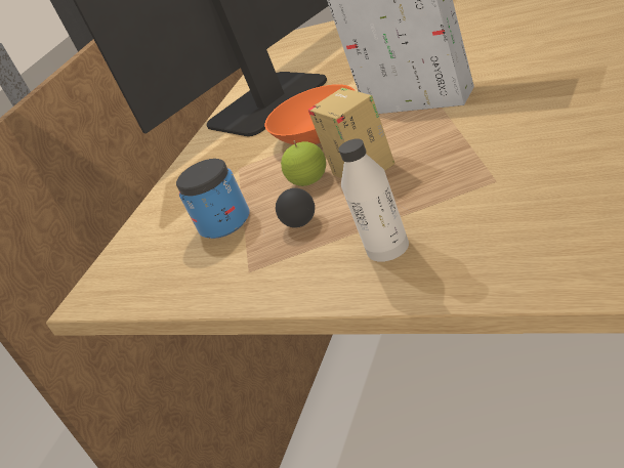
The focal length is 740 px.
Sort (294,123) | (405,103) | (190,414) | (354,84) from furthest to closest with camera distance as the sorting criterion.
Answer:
(190,414) → (354,84) → (294,123) → (405,103)

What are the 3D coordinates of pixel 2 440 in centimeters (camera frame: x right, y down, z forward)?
(-99.3, 66.5, 232.0)

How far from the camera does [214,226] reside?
109.3cm

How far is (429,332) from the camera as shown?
83.9cm

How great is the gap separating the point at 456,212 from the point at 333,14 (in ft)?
1.36

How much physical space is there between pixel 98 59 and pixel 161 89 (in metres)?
0.17

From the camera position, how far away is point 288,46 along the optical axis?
169.9 cm

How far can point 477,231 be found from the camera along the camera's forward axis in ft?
3.00

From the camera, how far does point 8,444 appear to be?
229.3 centimetres

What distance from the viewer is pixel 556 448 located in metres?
1.66

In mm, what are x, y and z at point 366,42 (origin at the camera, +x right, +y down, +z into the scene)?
(87, -307, 1181)

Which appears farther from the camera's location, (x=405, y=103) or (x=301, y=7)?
(x=301, y=7)

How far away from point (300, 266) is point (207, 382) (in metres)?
0.73

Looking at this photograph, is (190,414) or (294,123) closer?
(294,123)

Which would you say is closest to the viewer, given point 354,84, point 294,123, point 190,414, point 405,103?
point 405,103

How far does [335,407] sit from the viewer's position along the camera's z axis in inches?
77.47

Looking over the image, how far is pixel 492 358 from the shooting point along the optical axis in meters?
1.92

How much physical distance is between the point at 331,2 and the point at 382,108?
0.649 ft

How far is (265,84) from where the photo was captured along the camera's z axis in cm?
141.7

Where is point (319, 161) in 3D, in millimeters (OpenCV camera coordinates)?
(11, -110, 1114)

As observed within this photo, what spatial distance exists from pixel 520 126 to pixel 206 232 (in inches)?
19.06

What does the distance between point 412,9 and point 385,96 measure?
0.17 meters
